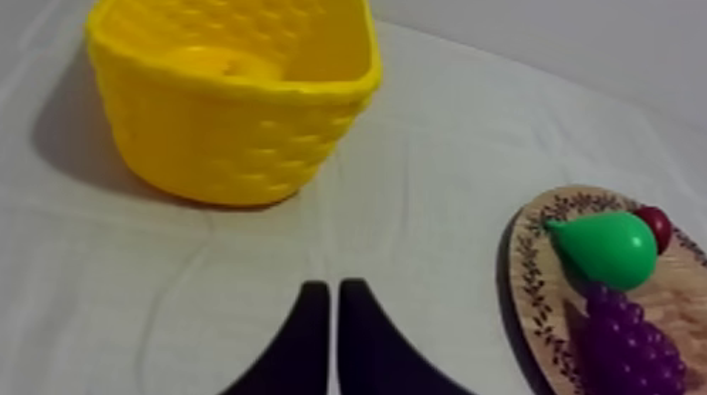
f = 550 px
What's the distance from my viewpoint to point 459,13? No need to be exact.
around 0.69 m
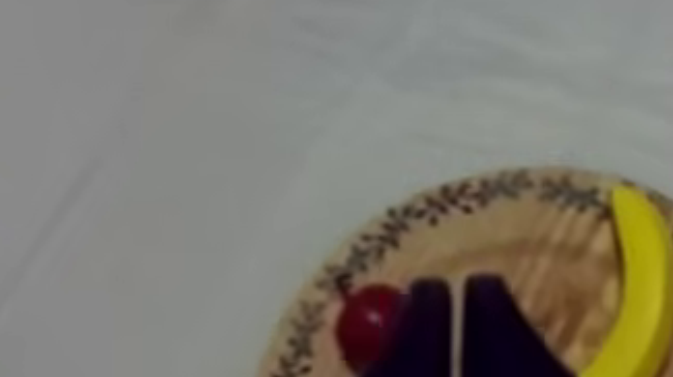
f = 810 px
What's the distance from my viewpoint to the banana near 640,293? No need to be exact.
around 0.42 m
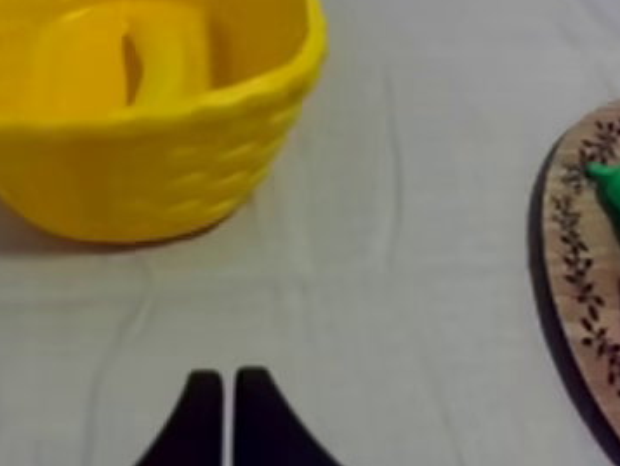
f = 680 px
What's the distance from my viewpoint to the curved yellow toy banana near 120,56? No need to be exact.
around 0.42 m
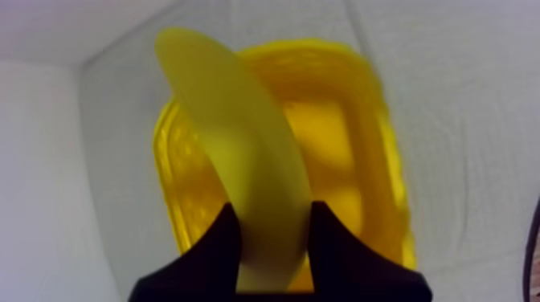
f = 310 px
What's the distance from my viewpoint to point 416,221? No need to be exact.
around 0.29 m
